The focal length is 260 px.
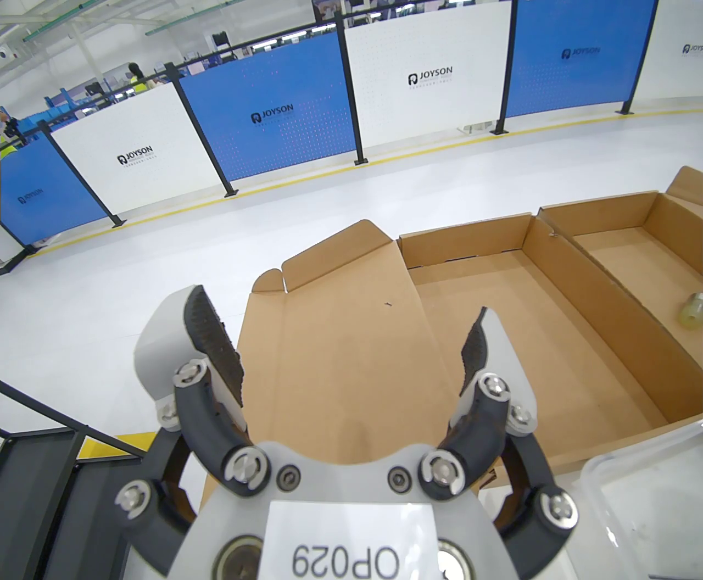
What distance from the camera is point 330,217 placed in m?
2.00

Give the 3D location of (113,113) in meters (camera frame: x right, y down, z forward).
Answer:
(-1.999, -1.586, 2.133)

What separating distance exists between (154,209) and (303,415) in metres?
3.33

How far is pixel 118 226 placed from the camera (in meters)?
2.64

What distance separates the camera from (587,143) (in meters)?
2.13

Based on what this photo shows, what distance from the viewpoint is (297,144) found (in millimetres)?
2592

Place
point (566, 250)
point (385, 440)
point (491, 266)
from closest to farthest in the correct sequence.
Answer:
1. point (385, 440)
2. point (566, 250)
3. point (491, 266)

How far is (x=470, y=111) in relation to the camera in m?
2.47

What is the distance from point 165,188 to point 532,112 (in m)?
3.77

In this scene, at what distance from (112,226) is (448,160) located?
11.383 ft

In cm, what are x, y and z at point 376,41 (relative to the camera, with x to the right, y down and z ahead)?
(29.2, -209.4, 206.6)

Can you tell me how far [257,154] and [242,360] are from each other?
2.77 meters

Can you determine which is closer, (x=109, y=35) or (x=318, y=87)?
(x=318, y=87)

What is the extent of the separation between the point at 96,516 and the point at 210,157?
2.77m

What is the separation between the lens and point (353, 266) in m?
0.41

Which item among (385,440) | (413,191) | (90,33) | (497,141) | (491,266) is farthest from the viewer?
(90,33)

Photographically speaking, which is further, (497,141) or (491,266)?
(497,141)

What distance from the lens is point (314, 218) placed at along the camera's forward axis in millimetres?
2025

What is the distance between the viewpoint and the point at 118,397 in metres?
1.23

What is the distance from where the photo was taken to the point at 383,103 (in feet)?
7.90

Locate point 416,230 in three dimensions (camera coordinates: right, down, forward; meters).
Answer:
(0.489, -0.413, 1.701)

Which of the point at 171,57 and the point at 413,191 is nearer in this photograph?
the point at 413,191

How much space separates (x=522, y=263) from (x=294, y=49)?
268.2cm
